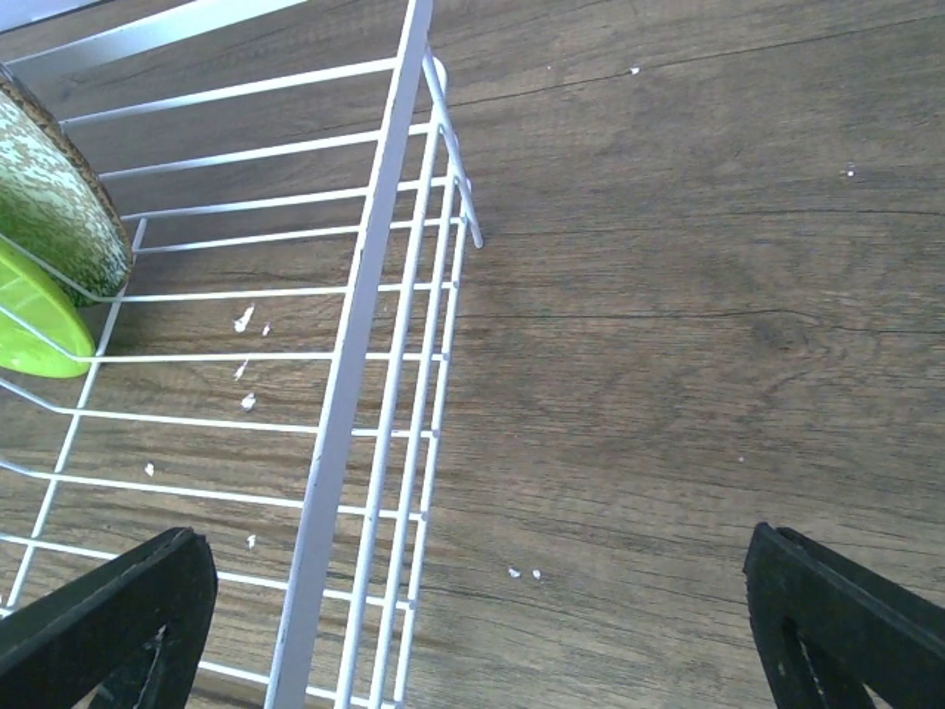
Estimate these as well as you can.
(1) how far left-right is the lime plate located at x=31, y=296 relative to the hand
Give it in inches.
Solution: 7.6 inches to the left
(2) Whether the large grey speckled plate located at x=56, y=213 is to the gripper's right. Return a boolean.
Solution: false
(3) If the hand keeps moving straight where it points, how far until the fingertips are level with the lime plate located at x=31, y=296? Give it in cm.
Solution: approx. 16.1 centimeters
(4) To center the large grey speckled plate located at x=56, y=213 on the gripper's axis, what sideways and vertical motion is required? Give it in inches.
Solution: 7.4 inches to the left and 0.8 inches up
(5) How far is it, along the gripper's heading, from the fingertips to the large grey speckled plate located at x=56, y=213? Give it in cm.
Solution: approx. 18.2 centimeters
